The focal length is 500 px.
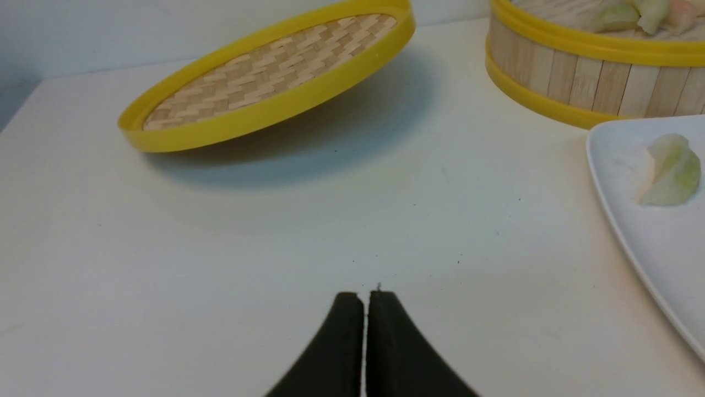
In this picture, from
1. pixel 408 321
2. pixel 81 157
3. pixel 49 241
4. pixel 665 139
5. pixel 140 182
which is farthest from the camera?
pixel 81 157

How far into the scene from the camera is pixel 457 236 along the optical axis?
318 millimetres

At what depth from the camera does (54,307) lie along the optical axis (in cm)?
31.2

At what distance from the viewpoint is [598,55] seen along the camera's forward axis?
34.9cm

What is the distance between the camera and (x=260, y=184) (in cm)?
38.1

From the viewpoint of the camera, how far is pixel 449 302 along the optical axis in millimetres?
281

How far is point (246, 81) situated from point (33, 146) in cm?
20.5

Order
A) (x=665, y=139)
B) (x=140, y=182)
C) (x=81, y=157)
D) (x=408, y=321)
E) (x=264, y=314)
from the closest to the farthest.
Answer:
(x=408, y=321) → (x=264, y=314) → (x=665, y=139) → (x=140, y=182) → (x=81, y=157)

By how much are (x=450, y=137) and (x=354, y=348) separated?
13.03 inches

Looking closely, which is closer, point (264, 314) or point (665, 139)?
point (264, 314)

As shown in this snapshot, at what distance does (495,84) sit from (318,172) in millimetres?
190

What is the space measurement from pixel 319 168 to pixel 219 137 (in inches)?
3.46

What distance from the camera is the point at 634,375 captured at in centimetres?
23.8

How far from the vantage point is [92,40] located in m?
0.555

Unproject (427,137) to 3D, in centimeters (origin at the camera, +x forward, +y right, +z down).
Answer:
(40.3, 5.9, -5.4)

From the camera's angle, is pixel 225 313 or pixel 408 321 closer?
pixel 408 321

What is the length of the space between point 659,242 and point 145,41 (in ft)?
1.749

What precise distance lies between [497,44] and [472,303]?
0.252 metres

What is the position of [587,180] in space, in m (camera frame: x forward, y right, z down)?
(0.343, 0.160, -0.016)

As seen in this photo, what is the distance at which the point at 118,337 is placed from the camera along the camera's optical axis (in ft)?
0.949

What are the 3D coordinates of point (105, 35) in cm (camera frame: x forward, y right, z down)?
(55.2, -27.5, -18.7)

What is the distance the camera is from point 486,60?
0.470 m

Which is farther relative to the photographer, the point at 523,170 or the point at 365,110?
the point at 365,110
